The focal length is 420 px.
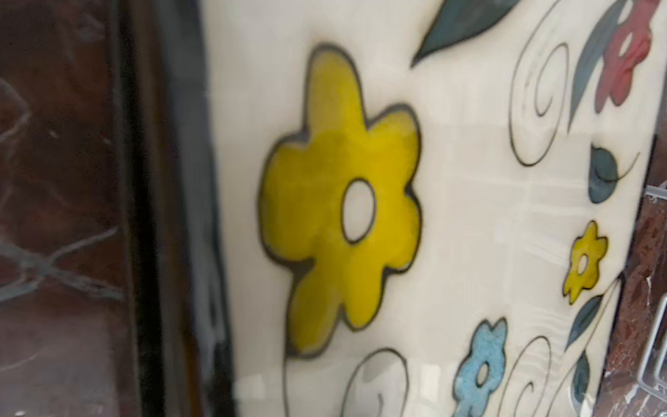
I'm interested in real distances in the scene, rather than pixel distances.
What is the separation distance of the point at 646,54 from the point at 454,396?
15.3 centimetres

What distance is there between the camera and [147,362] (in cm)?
11.3

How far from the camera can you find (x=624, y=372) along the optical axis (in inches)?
11.87

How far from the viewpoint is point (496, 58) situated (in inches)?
4.19

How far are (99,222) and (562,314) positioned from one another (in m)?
0.17

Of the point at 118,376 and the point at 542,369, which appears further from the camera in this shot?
the point at 542,369

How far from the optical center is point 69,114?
95 mm

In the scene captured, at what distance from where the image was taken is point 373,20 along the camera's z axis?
3.19 inches

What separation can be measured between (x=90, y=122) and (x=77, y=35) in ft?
0.06

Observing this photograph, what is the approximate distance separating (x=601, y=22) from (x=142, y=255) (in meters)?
0.15

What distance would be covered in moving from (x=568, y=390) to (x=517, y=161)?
13.4cm

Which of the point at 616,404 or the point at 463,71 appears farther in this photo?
the point at 616,404

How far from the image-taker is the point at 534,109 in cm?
12.4

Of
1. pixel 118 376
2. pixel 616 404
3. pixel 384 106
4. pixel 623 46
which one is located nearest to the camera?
pixel 384 106

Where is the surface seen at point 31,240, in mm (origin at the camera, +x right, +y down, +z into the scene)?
(-68, 7, 96)

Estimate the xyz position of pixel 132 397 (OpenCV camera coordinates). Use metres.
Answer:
(-0.056, 0.049, 0.115)

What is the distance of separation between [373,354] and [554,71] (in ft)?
0.30

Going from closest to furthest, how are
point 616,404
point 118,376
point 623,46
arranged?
point 118,376 → point 623,46 → point 616,404

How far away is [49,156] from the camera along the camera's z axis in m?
0.10

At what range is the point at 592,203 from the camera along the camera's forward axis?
0.17 meters

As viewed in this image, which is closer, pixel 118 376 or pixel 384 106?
pixel 384 106

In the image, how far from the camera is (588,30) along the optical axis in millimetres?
131

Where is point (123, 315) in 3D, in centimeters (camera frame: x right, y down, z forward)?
(-5.5, 2.6, 11.0)
